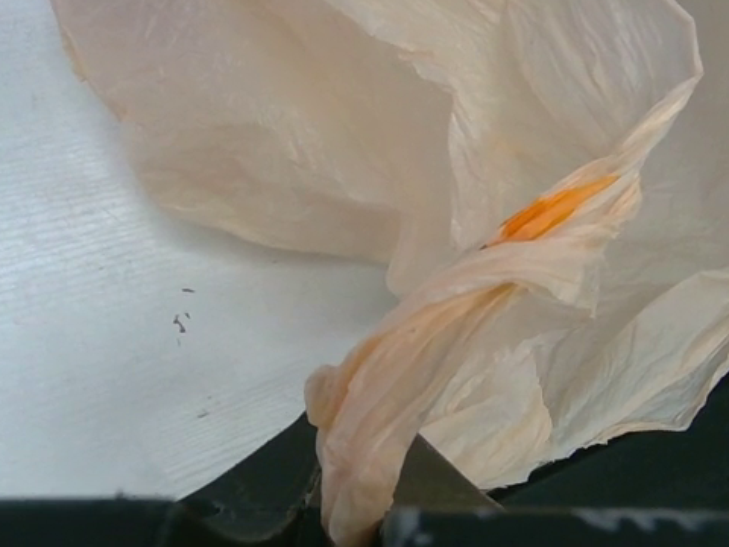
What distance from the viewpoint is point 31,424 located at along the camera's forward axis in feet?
0.94

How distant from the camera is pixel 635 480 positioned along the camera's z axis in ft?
1.26

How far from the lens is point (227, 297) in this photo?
31.7 centimetres

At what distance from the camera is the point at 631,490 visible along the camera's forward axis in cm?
38.2

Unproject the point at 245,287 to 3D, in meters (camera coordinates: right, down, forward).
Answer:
(-0.057, 0.007, 0.320)

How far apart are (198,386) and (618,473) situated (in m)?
0.25

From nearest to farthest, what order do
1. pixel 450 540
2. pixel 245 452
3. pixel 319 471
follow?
pixel 450 540
pixel 319 471
pixel 245 452

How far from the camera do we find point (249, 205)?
0.30 meters

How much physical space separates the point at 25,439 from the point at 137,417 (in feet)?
0.15

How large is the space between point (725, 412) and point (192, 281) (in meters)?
0.34

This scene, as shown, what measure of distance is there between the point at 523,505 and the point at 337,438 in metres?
0.30

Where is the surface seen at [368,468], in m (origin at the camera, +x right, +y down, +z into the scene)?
(0.001, 0.027, 0.089)

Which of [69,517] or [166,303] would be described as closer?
[69,517]

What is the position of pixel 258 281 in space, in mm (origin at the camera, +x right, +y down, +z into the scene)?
(-51, 4, 322)

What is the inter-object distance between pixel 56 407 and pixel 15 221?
0.08 metres

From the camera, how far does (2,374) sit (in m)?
0.28

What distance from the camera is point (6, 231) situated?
29.0 centimetres

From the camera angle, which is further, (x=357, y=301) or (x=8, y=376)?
(x=357, y=301)

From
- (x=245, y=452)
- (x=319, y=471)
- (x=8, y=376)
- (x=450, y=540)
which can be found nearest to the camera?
(x=450, y=540)

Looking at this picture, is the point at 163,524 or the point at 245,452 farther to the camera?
the point at 245,452

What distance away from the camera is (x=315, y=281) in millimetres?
331

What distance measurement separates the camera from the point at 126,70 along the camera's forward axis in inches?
11.05

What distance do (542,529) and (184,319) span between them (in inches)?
11.57
